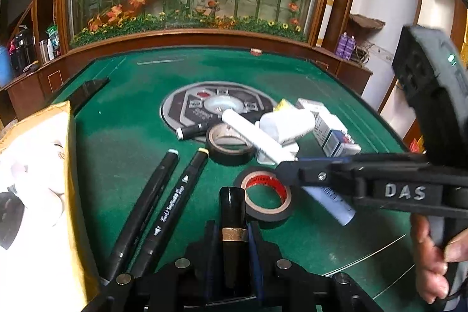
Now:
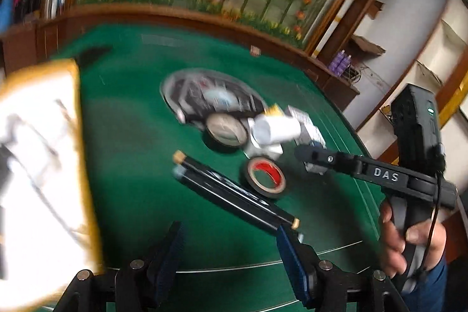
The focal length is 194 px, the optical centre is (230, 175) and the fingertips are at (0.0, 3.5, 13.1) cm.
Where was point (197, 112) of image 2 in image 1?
[198, 125]
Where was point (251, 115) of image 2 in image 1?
[258, 116]
